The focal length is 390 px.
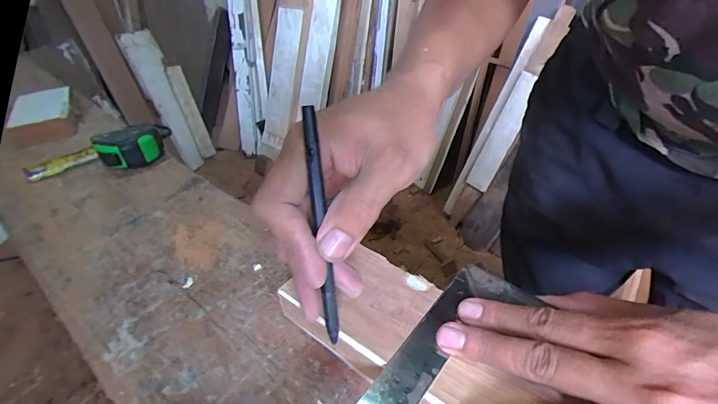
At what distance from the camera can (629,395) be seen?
0.580 ft

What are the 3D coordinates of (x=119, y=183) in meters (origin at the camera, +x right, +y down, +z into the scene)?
(-0.312, -0.025, 0.510)

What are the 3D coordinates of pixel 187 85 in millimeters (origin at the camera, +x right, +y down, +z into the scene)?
(-881, -597, 2011)

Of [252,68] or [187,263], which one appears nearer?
[187,263]

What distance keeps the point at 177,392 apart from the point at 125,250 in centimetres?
18.7

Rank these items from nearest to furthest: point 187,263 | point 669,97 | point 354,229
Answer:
point 354,229
point 669,97
point 187,263

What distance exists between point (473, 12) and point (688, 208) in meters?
0.28

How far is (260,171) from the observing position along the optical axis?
2.09 m

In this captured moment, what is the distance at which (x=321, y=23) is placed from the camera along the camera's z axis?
1.53 m

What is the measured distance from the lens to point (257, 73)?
1889mm

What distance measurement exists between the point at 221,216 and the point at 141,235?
86mm

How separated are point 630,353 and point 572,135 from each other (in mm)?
308

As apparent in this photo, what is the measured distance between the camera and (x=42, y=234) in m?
0.45

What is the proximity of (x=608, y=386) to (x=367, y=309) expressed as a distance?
5.40 inches

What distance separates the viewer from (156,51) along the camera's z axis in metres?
1.82

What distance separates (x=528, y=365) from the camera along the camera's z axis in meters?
0.21

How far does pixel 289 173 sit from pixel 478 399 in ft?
0.53

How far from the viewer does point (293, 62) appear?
1649mm

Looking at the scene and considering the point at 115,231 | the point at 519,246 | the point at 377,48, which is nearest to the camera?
the point at 115,231

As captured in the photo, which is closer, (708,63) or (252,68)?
(708,63)

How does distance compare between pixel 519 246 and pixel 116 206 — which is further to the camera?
pixel 519 246

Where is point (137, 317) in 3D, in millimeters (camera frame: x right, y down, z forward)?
(-196, 102, 347)

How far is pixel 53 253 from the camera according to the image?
1.392ft
